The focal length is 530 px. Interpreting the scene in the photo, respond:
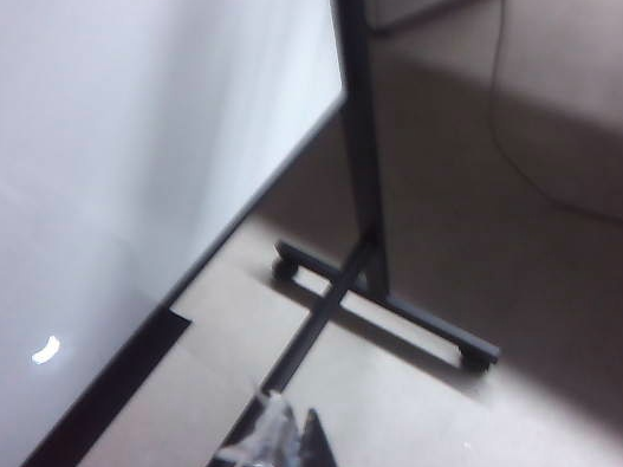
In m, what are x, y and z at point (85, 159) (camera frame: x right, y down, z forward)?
(-0.145, -0.048, 0.356)

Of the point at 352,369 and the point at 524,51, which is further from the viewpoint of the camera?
the point at 524,51

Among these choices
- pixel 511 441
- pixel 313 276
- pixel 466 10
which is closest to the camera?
pixel 511 441

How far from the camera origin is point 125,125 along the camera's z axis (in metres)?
0.37

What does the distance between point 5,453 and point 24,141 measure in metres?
0.24

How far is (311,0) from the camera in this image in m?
0.49

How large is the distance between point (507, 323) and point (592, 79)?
0.81 m

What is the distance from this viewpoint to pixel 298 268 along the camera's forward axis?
1284 mm

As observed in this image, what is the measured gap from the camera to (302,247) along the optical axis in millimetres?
1330

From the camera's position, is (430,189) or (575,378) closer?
(575,378)

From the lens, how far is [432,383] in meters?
1.09

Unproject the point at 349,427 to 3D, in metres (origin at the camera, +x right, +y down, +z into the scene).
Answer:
(0.076, 0.385, 1.079)

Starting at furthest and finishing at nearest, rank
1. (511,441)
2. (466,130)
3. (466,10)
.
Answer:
(466,10), (466,130), (511,441)

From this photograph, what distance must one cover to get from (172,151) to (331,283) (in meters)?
0.51

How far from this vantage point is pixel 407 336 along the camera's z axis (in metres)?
1.16

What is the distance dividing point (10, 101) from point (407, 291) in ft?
3.32

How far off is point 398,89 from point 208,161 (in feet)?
4.06

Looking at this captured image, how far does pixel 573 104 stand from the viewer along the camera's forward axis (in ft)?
4.71

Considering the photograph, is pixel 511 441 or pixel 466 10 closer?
pixel 511 441

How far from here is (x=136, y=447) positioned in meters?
1.15

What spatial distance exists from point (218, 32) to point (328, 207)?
0.99 meters

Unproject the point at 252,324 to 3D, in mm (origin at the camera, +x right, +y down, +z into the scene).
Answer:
(-134, 207, 1245)

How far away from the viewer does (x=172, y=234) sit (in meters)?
0.46
